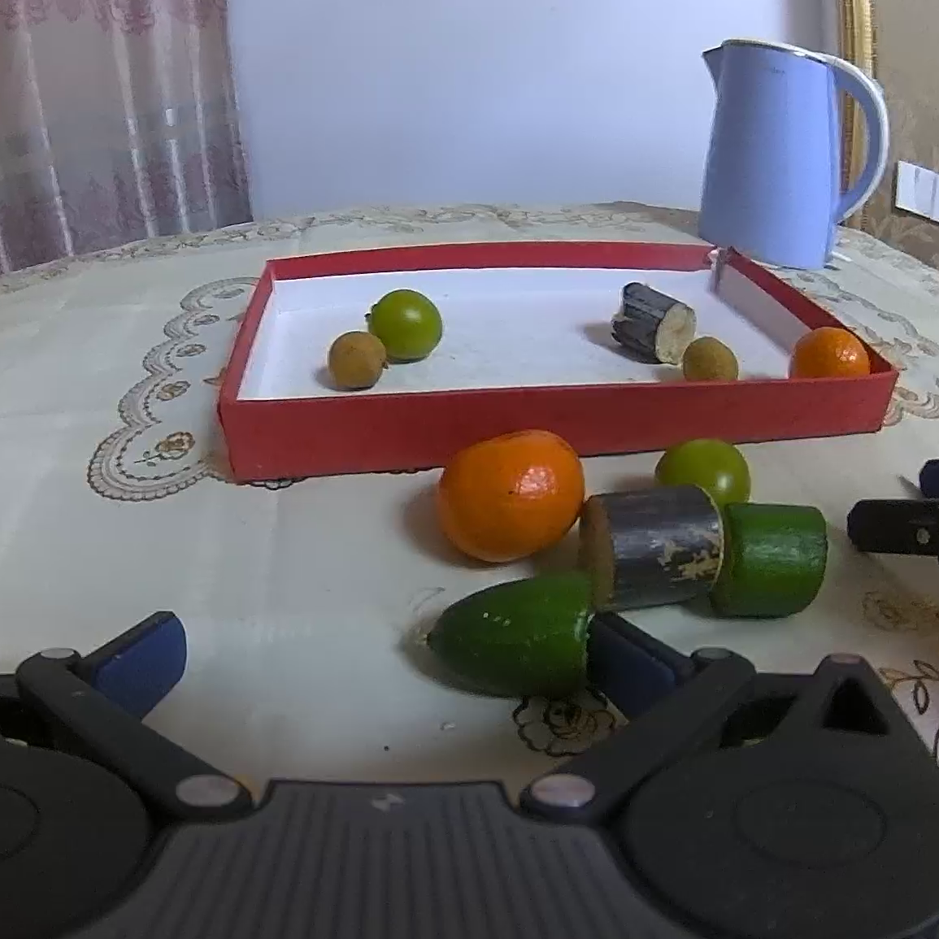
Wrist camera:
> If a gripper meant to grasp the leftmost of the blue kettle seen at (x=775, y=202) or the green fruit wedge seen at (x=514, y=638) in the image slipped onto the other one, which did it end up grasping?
the blue kettle
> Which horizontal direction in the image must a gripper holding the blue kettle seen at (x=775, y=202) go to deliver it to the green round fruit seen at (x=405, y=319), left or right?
left
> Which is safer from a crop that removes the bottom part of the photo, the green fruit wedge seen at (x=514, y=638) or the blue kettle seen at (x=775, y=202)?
the blue kettle
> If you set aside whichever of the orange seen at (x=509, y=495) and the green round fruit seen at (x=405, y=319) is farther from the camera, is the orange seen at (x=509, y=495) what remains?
yes
